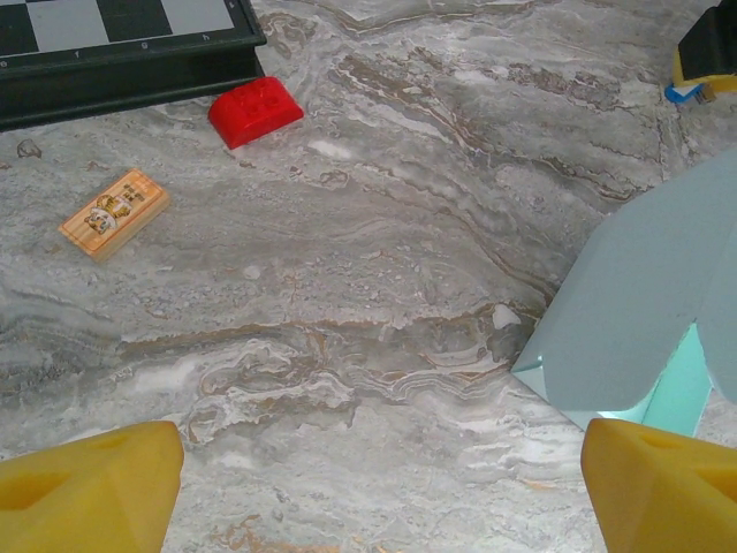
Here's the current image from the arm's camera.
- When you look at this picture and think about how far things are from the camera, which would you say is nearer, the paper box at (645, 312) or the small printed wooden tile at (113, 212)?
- the paper box
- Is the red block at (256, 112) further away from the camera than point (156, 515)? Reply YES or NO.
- YES
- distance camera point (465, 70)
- ~404mm
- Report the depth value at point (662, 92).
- ~452mm
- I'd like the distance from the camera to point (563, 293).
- ~327mm
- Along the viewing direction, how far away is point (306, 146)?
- ~341mm
